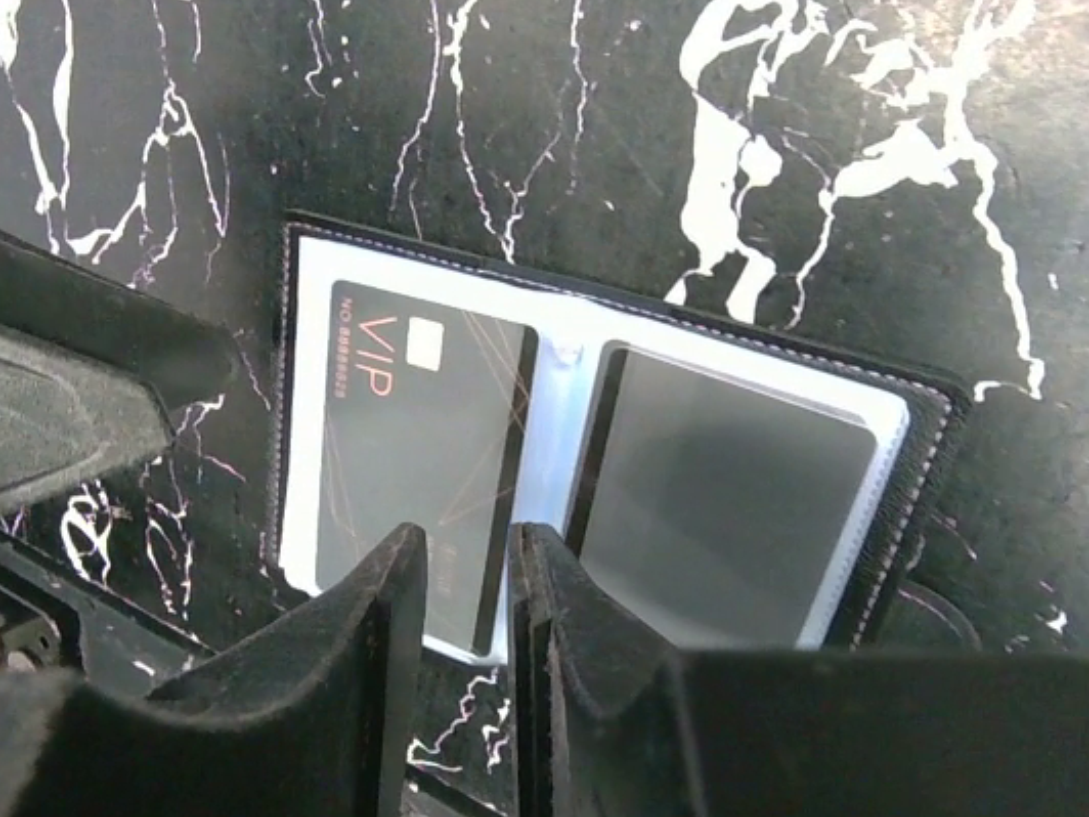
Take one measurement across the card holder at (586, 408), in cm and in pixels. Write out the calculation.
True size ~ 15.4 cm
Edges: (276, 411), (901, 562)
Size in pixels = sqrt((901 - 276)**2 + (562 - 411)**2) = 643 px
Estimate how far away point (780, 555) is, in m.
0.162
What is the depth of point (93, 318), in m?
0.184
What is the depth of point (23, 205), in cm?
25.6
